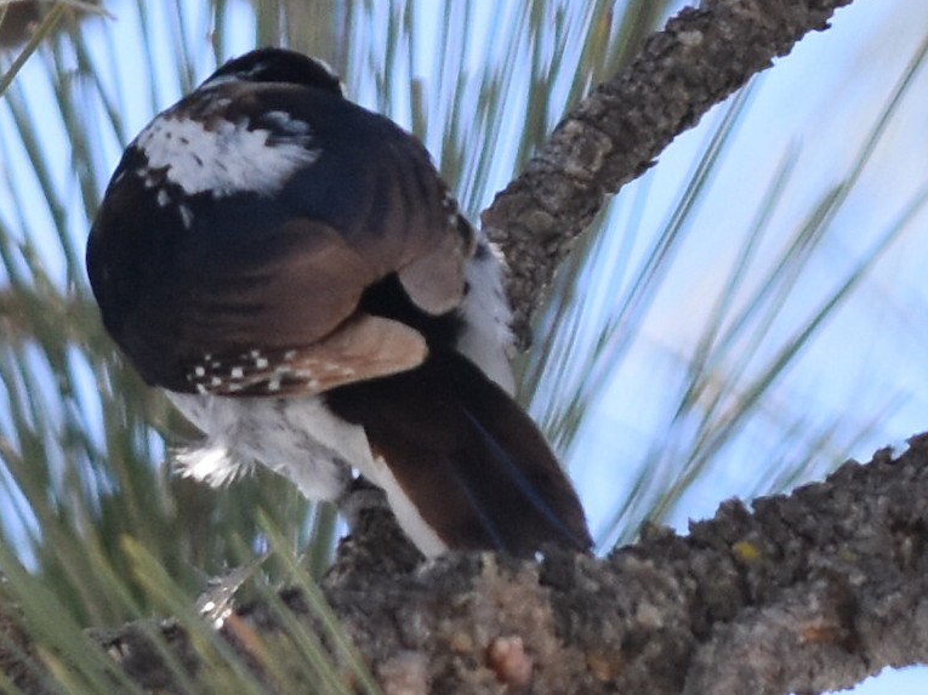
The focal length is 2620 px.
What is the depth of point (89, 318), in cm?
64.1
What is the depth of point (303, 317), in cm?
61.5
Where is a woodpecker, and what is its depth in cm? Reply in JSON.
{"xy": [326, 309], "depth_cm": 61.5}
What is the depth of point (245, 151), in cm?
68.3
